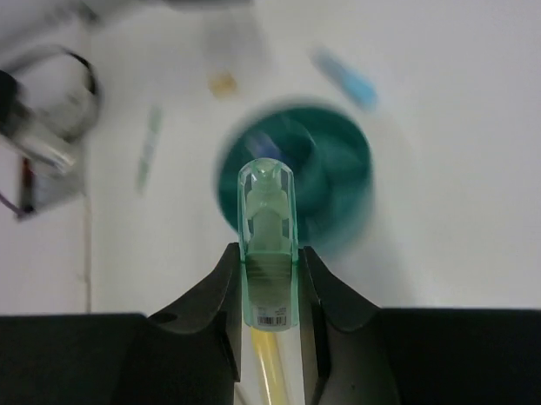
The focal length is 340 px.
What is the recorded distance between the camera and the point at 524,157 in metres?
0.34

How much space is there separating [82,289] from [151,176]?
0.568 feet

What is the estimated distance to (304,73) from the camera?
0.46 metres

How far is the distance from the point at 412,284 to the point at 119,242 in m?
0.36

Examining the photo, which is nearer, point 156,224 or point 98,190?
point 156,224

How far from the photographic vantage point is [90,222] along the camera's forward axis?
1.594 feet

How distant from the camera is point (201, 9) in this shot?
0.57 metres

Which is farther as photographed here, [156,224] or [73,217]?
[73,217]

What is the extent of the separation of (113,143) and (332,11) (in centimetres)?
37.7

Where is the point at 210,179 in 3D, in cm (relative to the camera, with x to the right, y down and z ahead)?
(-7.7, -3.0, 44.7)

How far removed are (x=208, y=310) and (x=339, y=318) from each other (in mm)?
30

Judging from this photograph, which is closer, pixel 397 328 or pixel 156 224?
pixel 397 328

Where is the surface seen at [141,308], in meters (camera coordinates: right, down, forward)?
(-0.156, 0.129, 0.414)

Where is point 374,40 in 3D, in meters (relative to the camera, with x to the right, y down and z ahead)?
(0.136, -0.212, 0.443)

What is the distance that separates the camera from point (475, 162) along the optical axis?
0.35m

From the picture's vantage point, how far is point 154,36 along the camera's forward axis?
1.919ft

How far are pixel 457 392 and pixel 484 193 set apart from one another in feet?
1.21

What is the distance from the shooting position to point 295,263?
0.14 m

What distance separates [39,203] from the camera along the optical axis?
0.52m

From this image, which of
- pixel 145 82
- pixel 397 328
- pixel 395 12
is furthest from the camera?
pixel 145 82

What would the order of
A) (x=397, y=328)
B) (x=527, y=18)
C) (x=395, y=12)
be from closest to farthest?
(x=397, y=328) < (x=527, y=18) < (x=395, y=12)

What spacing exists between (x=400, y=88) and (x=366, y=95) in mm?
45

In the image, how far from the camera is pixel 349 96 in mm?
425
